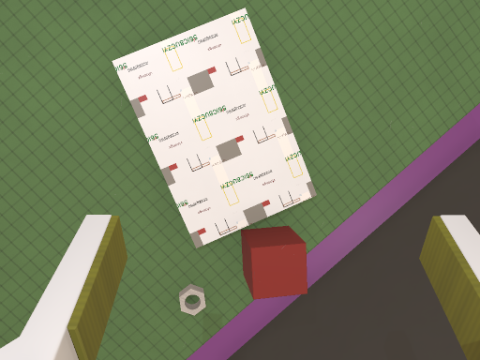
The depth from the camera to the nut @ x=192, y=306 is 44.9cm.
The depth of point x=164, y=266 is 44.6cm.
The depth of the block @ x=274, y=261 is 39.1cm.
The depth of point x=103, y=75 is 41.1cm.
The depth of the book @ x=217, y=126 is 41.7cm.
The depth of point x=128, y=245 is 43.8cm.
